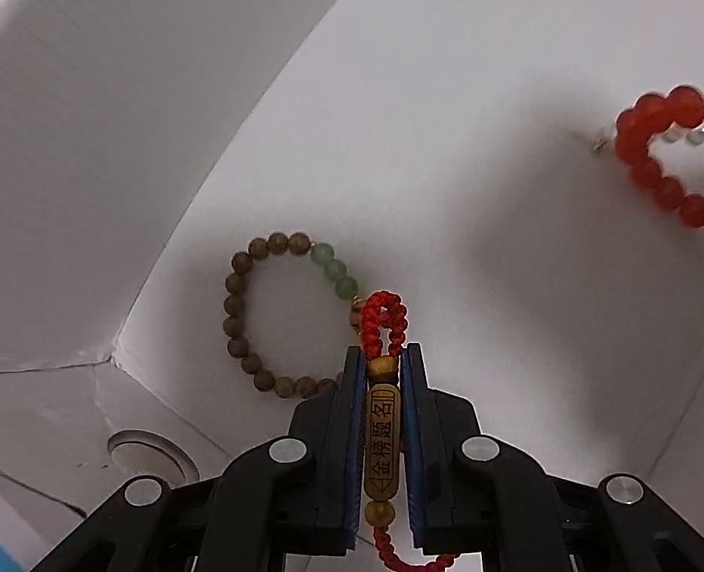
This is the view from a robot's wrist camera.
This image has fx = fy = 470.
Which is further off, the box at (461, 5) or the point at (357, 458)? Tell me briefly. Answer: The box at (461, 5) lies farther out.
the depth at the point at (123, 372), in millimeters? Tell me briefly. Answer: Somewhere near 183 millimeters.
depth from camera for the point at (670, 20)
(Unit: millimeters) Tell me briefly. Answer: About 162 millimeters from the camera.
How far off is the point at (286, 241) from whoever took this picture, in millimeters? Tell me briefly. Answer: The point at (286, 241) sits about 170 millimeters away.
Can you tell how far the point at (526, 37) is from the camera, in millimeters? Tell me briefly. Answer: Around 171 millimeters.
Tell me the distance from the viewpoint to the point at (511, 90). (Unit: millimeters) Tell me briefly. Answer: Estimated at 170 millimeters.
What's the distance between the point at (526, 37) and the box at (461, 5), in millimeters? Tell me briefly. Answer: Somewhere around 33 millimeters.
